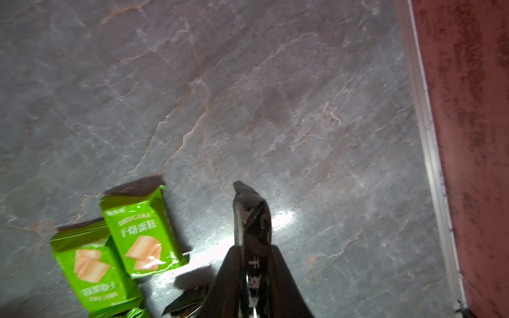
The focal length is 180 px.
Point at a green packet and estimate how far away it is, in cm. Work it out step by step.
Position in the image: (135, 215)
Opposite edges: (132, 196), (157, 273)
Size in pixels = sqrt((157 - 132)^2 + (273 - 196)^2) = 81 px
Physical size ≈ 6.8 cm
Depth = focal length * physical size / size in pixels = 180 * 6.8 / 81 = 15.1 cm
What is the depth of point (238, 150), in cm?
16.1
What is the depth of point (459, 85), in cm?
17.9
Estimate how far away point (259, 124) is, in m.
0.159
